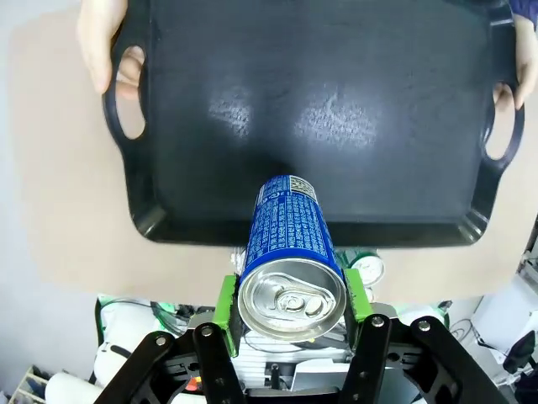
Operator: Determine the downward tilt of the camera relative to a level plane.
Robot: 68°
